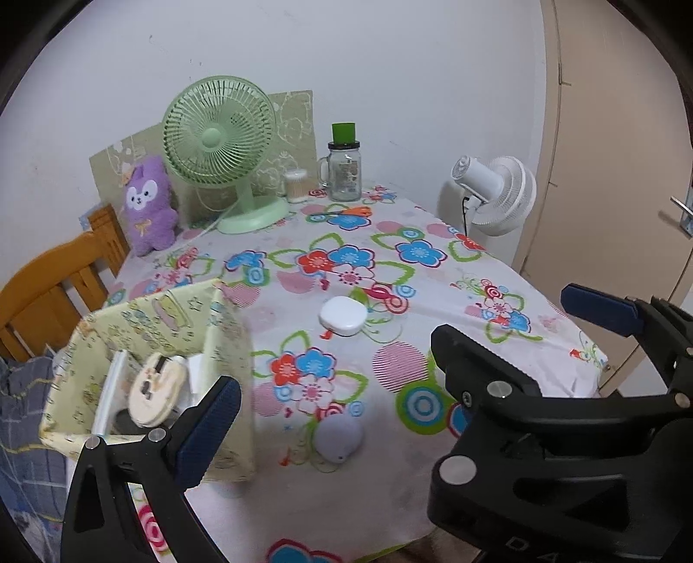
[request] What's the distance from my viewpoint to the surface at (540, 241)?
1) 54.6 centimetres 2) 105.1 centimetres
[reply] 2)
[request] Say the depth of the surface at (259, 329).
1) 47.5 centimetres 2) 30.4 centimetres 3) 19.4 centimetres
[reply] 2)
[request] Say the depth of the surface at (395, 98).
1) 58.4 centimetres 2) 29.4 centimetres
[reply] 1)
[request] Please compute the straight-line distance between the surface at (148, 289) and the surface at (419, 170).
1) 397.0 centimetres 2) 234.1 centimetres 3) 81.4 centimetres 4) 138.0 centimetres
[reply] 3)
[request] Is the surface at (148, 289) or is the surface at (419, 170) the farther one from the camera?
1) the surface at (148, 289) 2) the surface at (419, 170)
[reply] 2)
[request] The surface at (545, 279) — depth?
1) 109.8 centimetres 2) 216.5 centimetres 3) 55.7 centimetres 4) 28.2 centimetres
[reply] 1)
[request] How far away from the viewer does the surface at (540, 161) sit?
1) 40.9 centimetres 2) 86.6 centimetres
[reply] 2)
